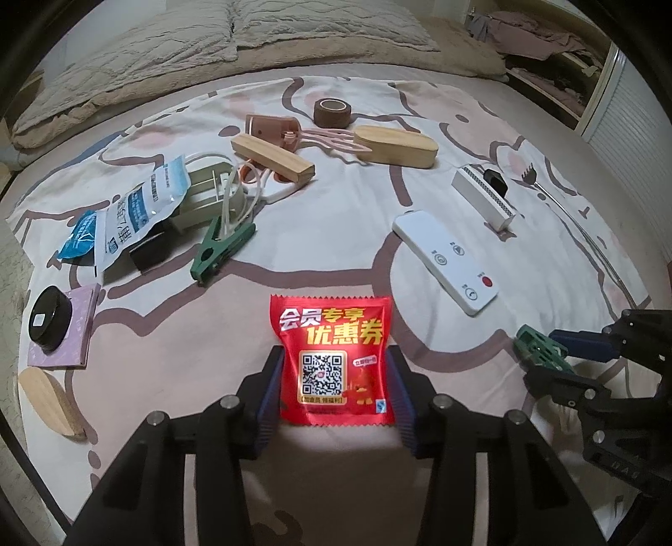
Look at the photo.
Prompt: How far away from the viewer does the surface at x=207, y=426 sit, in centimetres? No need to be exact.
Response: Roughly 6 cm.

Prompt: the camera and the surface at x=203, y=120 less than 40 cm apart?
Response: yes

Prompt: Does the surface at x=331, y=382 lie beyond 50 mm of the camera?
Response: yes

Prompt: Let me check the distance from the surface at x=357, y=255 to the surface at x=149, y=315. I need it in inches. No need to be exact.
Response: approx 5 in

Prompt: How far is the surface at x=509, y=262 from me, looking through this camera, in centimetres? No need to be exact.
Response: 17 cm from the camera.

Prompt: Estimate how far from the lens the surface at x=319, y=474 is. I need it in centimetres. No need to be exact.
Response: Around 10 cm.

